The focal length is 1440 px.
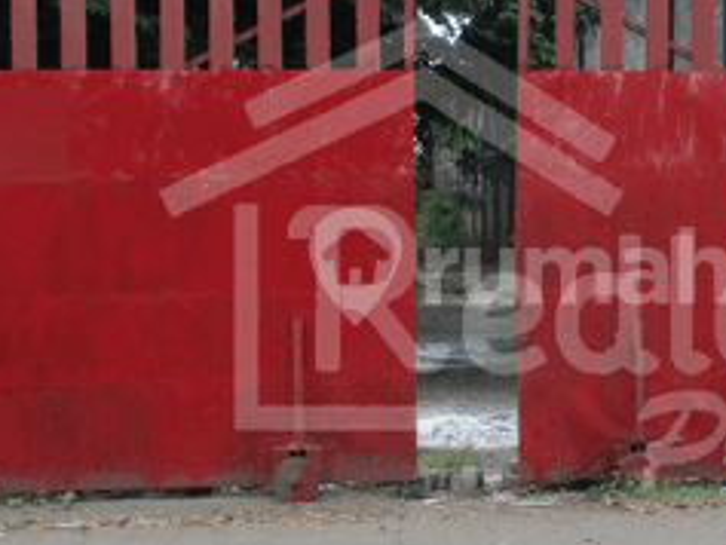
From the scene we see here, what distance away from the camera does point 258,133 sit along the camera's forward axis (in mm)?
7354

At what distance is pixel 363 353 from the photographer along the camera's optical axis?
7349 millimetres

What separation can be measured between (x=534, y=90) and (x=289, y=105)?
1.22 metres

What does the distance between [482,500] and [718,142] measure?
2183 millimetres

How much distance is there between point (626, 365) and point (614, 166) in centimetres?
102

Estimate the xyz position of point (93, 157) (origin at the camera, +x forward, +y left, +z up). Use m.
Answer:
(7.43, 1.30, 0.57)

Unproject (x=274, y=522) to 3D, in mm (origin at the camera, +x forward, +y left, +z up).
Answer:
(6898, 399, -1165)

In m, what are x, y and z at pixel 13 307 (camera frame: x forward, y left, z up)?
(7.48, 1.69, -0.17)

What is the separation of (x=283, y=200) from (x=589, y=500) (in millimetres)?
2137

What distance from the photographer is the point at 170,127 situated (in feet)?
24.2

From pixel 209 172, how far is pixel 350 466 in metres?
1.63

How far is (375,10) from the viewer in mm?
7316

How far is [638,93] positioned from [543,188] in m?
0.69

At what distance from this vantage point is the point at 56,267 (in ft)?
24.5

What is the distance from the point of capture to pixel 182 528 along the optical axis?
6.86 meters

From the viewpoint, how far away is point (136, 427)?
294 inches

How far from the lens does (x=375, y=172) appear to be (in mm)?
7288

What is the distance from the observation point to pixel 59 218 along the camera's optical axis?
745 cm
